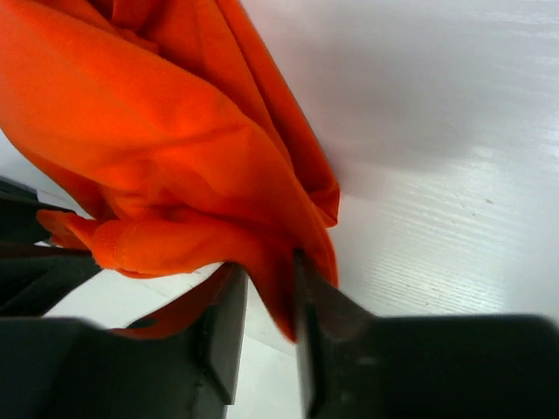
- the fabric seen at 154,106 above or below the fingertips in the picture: above
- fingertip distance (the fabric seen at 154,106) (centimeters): 7.6
